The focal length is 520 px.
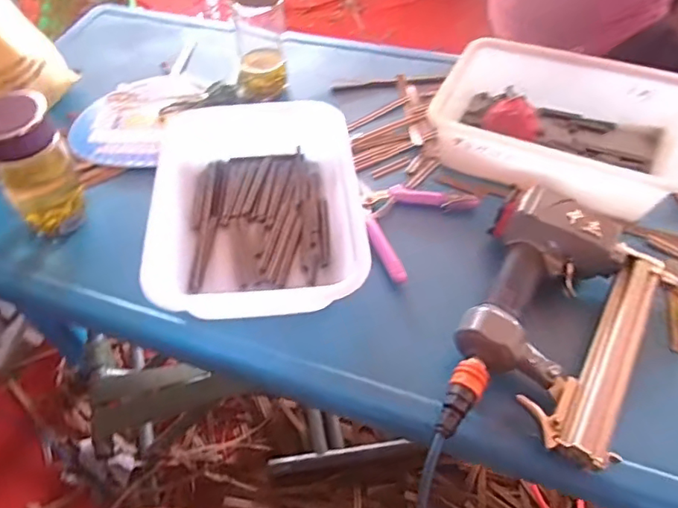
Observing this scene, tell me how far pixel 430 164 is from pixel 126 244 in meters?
0.374

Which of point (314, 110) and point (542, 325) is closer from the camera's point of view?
point (542, 325)

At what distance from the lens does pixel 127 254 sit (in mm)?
546

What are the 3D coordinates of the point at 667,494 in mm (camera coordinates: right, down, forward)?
(245, 181, 429)

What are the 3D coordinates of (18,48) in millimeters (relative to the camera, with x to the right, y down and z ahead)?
(-416, -268, 617)

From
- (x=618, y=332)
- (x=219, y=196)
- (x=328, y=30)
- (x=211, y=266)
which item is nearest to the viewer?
(x=618, y=332)

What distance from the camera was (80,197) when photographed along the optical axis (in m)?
0.564

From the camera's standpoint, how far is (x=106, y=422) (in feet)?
2.052

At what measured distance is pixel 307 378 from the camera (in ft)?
1.544

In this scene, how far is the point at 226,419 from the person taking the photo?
0.906 meters

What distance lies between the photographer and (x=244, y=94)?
0.701 metres

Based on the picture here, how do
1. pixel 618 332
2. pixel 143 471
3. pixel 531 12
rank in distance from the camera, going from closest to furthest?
1. pixel 618 332
2. pixel 143 471
3. pixel 531 12

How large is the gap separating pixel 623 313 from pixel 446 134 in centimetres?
25.6

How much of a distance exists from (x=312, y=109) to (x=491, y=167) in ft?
0.734

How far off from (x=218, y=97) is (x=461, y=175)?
0.344 metres

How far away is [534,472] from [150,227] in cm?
39.8

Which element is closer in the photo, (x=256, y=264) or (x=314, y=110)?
(x=256, y=264)

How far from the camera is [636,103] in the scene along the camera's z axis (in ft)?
2.162

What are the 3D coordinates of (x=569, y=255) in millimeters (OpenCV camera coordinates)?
(216, 0, 517)

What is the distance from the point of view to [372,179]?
2.074 ft

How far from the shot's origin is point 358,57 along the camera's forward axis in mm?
775

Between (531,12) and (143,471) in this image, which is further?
(531,12)

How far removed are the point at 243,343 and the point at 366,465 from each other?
1.538 feet
